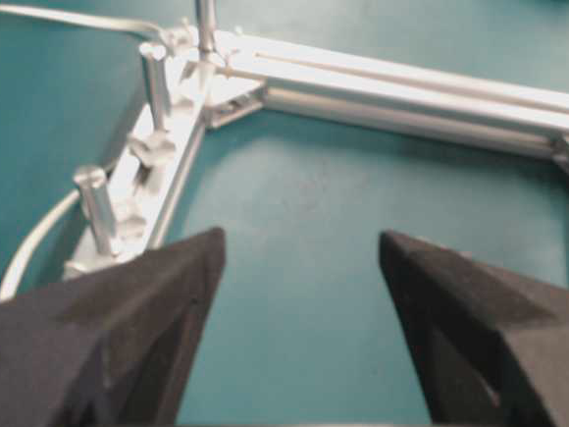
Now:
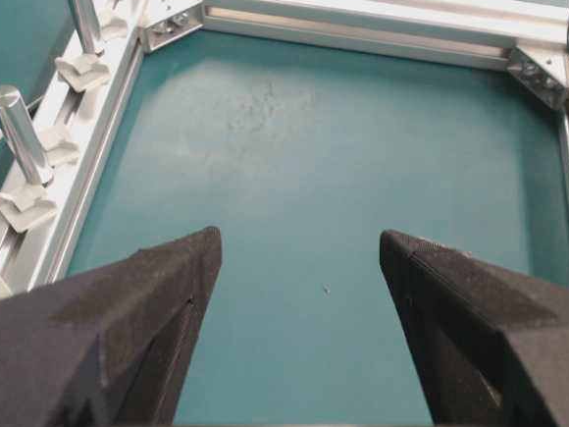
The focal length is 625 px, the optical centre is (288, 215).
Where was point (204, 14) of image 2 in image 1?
[265, 95]
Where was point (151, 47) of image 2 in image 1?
[213, 124]
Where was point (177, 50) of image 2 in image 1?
[237, 127]
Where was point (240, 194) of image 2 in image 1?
[294, 270]
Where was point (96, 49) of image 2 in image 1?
[166, 127]
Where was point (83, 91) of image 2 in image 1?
[151, 167]
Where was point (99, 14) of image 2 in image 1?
[171, 93]
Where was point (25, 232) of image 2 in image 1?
hidden
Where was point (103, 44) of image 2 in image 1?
[172, 122]
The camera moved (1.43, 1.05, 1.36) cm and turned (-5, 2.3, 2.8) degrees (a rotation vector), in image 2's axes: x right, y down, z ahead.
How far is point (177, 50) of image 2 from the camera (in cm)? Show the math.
Match in image 1: (237, 127)
Lens distortion: small
Without the rotation = (237, 127) rotated by (5, -2.3, -2.8) degrees = (205, 73)
Parallax in x = 205 − 177 = 28 px
Pixels from centre = 205 − 288 = -83 px
Depth = (focal length × move right − pixels from centre × move ahead) ÷ parallax = (625 × 1.43 − (-83) × 1.36) ÷ 28 = (893.75 − (-112.88)) ÷ 28 = 1006.63 ÷ 28 = 36.0 cm
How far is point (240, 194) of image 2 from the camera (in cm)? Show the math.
Match in image 1: (294, 270)
Lens distortion: small
Without the rotation = (294, 270) rotated by (5, -2.3, -2.8) degrees = (270, 216)
Parallax in x = 270 − 240 = 30 px
Pixels from centre = 270 − 288 = -18 px
Depth = (focal length × move right − pixels from centre × move ahead) ÷ parallax = (625 × 1.43 − (-18) × 1.36) ÷ 30 = (893.75 − (-24.48)) ÷ 30 = 918.23 ÷ 30 = 30.6 cm
